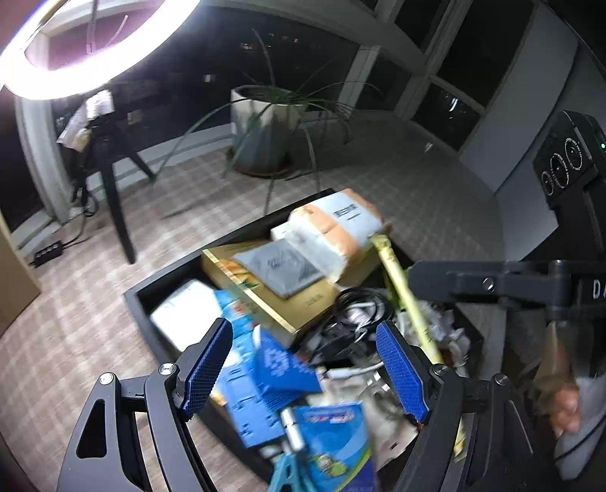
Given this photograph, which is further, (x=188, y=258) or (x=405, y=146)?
(x=405, y=146)

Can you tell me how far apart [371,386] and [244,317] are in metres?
0.131

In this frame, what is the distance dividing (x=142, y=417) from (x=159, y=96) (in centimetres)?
48.6

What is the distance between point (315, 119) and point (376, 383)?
0.750m

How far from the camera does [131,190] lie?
0.314 metres

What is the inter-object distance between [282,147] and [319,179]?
0.109m

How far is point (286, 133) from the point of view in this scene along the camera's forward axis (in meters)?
0.356

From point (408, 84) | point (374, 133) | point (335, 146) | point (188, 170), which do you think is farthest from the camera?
point (408, 84)

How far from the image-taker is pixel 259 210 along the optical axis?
0.363 m

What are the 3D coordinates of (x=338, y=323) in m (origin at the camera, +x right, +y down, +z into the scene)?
(0.031, 0.059, 0.201)

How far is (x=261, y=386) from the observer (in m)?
0.175

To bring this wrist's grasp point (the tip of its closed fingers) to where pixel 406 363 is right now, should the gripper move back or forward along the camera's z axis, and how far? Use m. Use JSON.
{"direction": "back", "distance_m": 0.054}

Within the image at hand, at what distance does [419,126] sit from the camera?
116.1 centimetres

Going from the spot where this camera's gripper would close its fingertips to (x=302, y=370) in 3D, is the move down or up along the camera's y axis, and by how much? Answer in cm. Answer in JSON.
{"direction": "down", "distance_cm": 5.9}

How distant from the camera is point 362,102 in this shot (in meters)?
0.841

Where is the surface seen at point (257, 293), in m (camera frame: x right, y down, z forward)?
(-0.041, 0.033, 0.202)

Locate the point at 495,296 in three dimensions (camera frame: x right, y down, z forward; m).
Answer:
(0.081, 0.017, 0.073)

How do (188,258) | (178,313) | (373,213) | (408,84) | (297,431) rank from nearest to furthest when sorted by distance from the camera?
(297,431) < (178,313) < (188,258) < (373,213) < (408,84)

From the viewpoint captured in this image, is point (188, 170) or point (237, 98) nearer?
point (237, 98)

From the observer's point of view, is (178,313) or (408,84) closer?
(178,313)

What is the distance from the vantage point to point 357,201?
290 mm

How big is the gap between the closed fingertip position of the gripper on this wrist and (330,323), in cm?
8.5

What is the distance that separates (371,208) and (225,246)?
0.611 ft

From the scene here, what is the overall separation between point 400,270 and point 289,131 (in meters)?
0.292

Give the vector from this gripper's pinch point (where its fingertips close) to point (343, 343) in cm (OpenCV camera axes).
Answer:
(3.4, 4.0, 5.8)

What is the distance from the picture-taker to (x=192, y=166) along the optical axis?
387 mm

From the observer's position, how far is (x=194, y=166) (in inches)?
15.30
